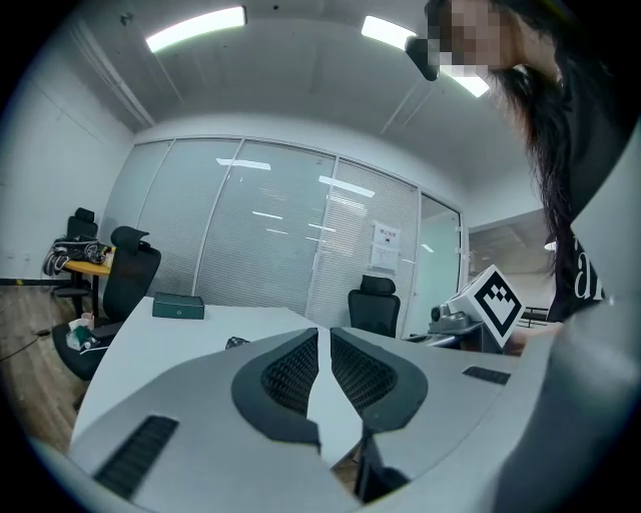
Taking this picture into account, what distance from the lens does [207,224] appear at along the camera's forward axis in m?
1.214

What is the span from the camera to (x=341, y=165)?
58.63 inches

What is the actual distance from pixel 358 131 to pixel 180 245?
2385mm

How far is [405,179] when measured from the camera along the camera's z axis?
1592mm

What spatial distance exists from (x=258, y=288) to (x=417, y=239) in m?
1.726

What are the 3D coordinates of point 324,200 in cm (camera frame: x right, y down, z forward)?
(2.8, -53.9, 142.4)

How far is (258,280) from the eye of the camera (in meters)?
1.266

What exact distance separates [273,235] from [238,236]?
0.323m

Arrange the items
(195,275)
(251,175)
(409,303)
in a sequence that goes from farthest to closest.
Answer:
(409,303), (251,175), (195,275)

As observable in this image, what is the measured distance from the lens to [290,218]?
1.356 meters

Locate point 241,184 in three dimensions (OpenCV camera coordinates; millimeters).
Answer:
(-774, -697, 1302)

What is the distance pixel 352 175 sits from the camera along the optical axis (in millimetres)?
1499

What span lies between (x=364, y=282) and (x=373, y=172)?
4.029 ft

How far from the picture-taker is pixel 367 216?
148.2cm

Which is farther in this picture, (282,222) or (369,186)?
(369,186)

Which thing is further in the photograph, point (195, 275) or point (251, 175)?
point (251, 175)

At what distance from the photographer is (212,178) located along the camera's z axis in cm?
125.3
